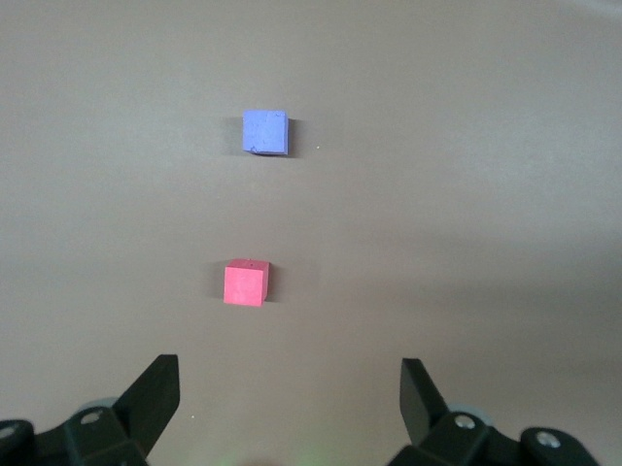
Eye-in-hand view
If the picture were flipped upside down, would the pinkish-red cube near [245, 274] be below the purple cube near [264, 138]?
no
From the camera's view, is it false that the purple cube near [264, 138] is to the left of the gripper?
no
